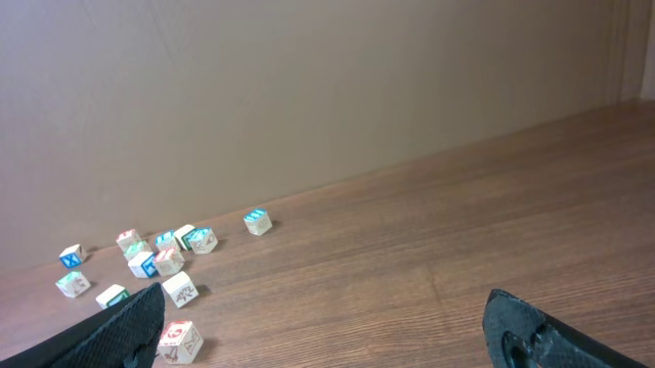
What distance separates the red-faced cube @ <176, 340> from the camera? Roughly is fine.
Roughly 339 mm from the viewpoint.
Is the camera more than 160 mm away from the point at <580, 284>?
Yes.
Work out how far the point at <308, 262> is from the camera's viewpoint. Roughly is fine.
Roughly 446 mm.
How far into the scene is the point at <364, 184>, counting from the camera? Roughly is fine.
Looks like 606 mm.
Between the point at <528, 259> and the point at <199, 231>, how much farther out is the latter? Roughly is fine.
Approximately 200 mm.
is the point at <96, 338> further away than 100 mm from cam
No.
